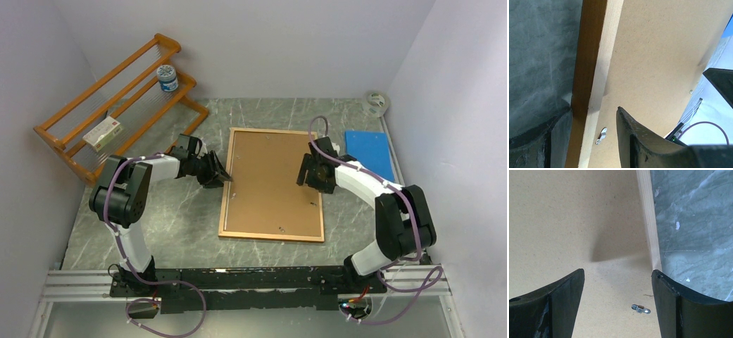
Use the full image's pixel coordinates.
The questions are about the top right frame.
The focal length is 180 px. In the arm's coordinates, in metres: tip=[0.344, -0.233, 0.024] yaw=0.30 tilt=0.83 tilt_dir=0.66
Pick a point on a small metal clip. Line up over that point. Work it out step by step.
Small metal clip: at (602, 135)
Where the gripper would land: (592, 109)
Gap right in the picture ≈ 0.017 m
Gap up in the picture ≈ -0.052 m
Picture right, in the arm's axes = (cos(yaw), sin(yaw)) = (cos(0.30), sin(0.30)) = (0.955, 0.296)
Picture up, in the arm's axes = (-sin(yaw), cos(yaw)) = (-0.296, 0.955)
Move = gap right × picture right + gap up × picture up = 0.017 × (0.955, 0.296) + (-0.052) × (-0.296, 0.955) = (0.032, -0.045) m
Goal = tip + move = (0.344, -0.233) + (0.032, -0.045) = (0.376, -0.278) m
Distance to move = √(0.032² + (-0.045)²) = 0.055 m
Already lined up (within 0.02 m)? 0.055 ≥ 0.02, so no
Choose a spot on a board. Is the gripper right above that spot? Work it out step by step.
Board: at (657, 49)
Where the gripper would land: (592, 109)
Gap right in the picture ≈ 0.097 m
Gap up in the picture ≈ 0.023 m
Picture right, in the arm's axes = (cos(yaw), sin(yaw)) = (cos(0.30), sin(0.30)) = (0.955, 0.296)
Picture up, in the arm's axes = (-sin(yaw), cos(yaw)) = (-0.296, 0.955)
Move = gap right × picture right + gap up × picture up = 0.097 × (0.955, 0.296) + 0.023 × (-0.296, 0.955) = (0.086, 0.051) m
Goal = tip + move = (0.344, -0.233) + (0.086, 0.051) = (0.430, -0.182) m
Distance to move = √(0.086² + 0.051²) = 0.100 m
Lined up (within 0.02 m)? 0.100 ≥ 0.02, so no
